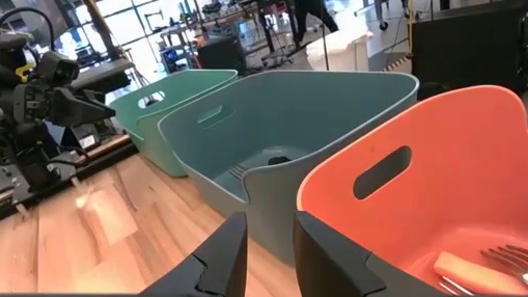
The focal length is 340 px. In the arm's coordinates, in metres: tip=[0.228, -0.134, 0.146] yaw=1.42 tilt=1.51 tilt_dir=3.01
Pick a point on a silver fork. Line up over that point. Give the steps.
Silver fork: pixel (526, 263)
Going straight down, the gripper lands: below the image
Gap right in the image ≈ 0.151 m
Gap up in the image ≈ 0.091 m
Image right, in the arm's axes = (cos(yaw), sin(yaw)) = (cos(1.42), sin(1.42)) = (0.150, 0.989)
Image up, in the arm's axes = (-sin(yaw), cos(yaw)) = (-0.989, 0.150)
Move = gap right · image right + gap up · image up = 0.151 · (0.150, 0.989) + 0.091 · (-0.989, 0.150) = (-0.067, 0.163) m
Target = tip + move = (0.228, -0.134) + (-0.067, 0.163) = (0.161, 0.029) m
Length of the move = √((-0.067)² + 0.163²) = 0.176 m
Lined up to begin with (within 0.02 m)? 0.176 ≥ 0.02, so no
